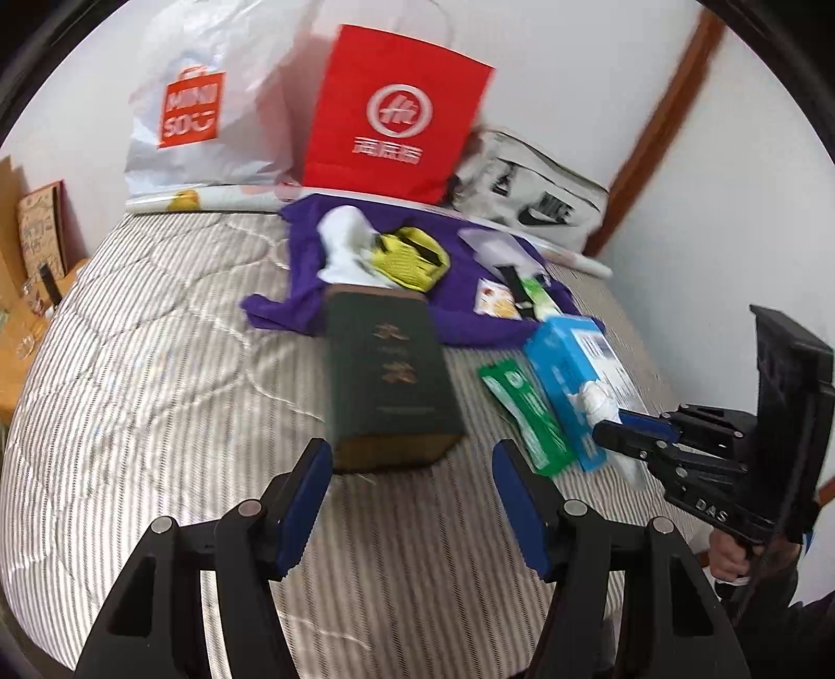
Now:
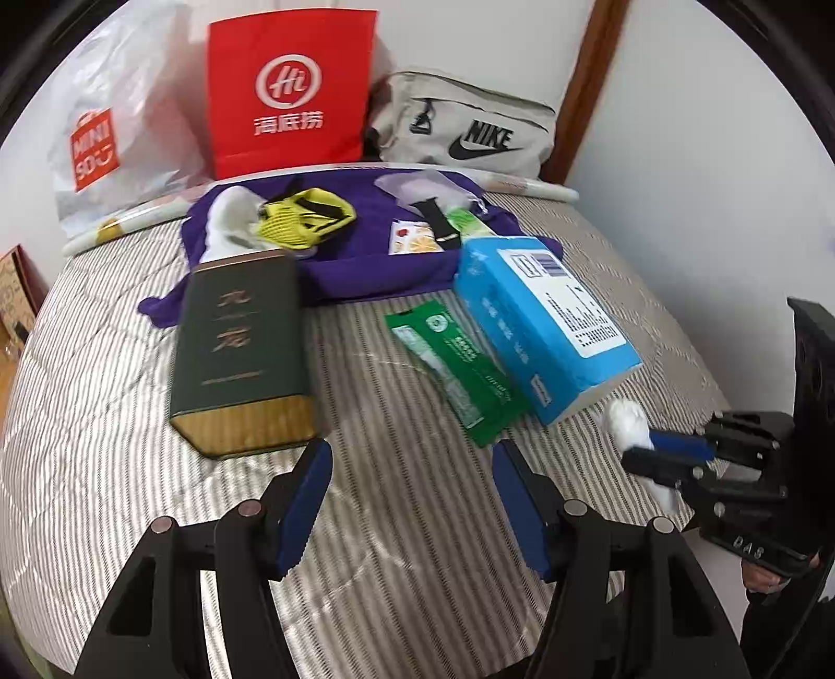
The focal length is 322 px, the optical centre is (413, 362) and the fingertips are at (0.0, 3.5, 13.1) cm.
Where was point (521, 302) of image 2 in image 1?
[587, 377]
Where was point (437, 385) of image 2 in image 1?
[515, 432]
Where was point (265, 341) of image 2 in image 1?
[429, 382]
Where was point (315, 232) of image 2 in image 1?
[427, 276]
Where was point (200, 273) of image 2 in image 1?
[343, 294]
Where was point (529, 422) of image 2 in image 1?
[575, 468]
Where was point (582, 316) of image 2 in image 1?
[625, 394]
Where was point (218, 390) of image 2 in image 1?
[390, 418]
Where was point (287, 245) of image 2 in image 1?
[402, 283]
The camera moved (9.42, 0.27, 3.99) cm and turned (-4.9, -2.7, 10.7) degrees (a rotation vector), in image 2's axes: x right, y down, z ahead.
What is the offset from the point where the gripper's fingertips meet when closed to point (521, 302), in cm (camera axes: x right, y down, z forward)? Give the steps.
In image 1: (587, 377)
Lens distortion: too large to triangulate
Depth: about 21.3 cm
Right of the camera: about 7.6 cm
Down from the camera: about -4.2 cm
From the fingertips = (right, down, depth) - fingertips = (7.6, -4.2, 21.3) - (0.0, 3.5, 13.1) = (7.6, -7.7, 8.2) cm
If I closed now, would that point be between the fingertips? no
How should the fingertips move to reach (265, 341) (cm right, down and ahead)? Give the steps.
In image 1: (429, 382)
Lens distortion: small
With the camera's turn undone = (429, 382) rotated by (4.9, 2.7, -10.7) degrees = (445, 350)
Disparity in x = 445 - 265 = 180 px
Pixels from centre = 445 - 413 = 32 px
Depth = (focal length * move right - pixels from centre * move ahead) / disparity = (322 * 9.42 - 32 * 3.99) / 180 = (3033.24 - 127.68) / 180 = 2905.56 / 180 = 16.1 cm
Right of the camera: about -8.0 cm
Down from the camera: about -1.1 cm
From the fingertips = (right, down, depth) - fingertips = (-8.0, -1.1, 16.1) - (0.0, 3.5, 13.1) = (-8.0, -4.6, 3.0) cm
If I closed now, would that point be between the fingertips? no
